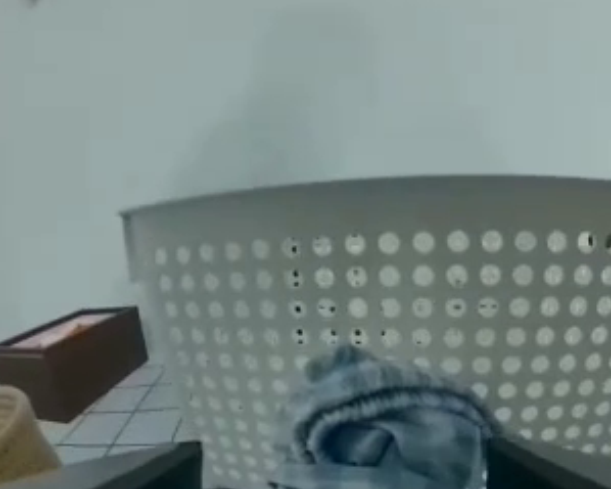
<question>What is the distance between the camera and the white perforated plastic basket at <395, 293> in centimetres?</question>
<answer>Looking through the camera, the white perforated plastic basket at <395, 293> is about 14.0 centimetres away.</answer>
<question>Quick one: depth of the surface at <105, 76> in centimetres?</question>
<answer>The surface at <105, 76> appears at a camera distance of 56.4 centimetres.</answer>
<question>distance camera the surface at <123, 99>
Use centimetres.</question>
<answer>In this image, the depth of the surface at <123, 99> is roughly 56.7 centimetres.</answer>
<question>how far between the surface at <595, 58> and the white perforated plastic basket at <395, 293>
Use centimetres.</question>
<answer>The real-world distance between the surface at <595, 58> and the white perforated plastic basket at <395, 293> is approximately 95.5 centimetres.</answer>
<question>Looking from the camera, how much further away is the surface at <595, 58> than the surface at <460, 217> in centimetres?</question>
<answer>With the surface at <460, 217> set to zero depth, the surface at <595, 58> sits at 42.4 centimetres.</answer>
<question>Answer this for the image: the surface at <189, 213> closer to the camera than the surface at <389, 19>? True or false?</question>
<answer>True.</answer>
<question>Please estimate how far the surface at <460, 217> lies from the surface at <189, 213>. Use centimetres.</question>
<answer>The distance separating the surface at <460, 217> and the surface at <189, 213> is roughly 13.5 centimetres.</answer>
